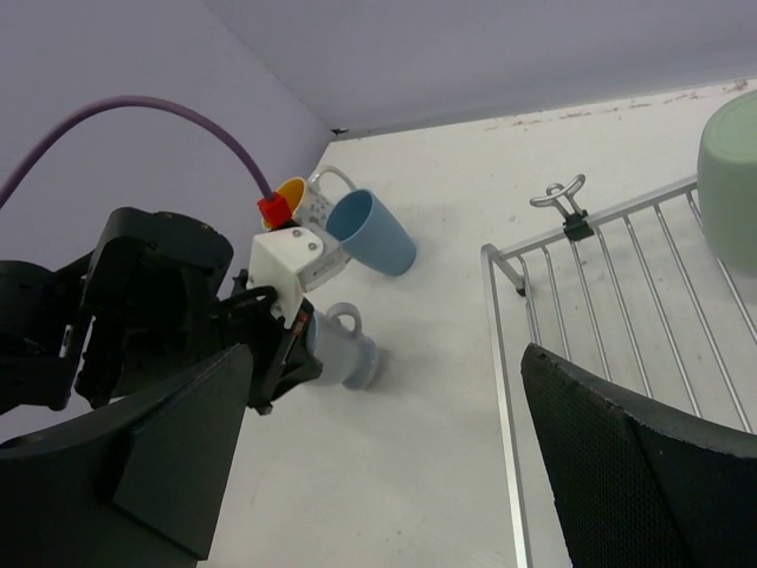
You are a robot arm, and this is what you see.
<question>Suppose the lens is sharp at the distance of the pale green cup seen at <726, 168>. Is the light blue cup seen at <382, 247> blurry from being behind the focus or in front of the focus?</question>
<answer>Behind the focus</answer>
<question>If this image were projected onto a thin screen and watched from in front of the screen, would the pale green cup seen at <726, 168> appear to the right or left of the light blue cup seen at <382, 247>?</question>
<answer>Right</answer>
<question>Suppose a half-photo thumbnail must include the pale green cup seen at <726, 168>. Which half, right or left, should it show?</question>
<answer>Right</answer>
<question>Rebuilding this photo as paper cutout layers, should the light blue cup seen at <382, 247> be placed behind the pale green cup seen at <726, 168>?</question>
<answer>Yes</answer>
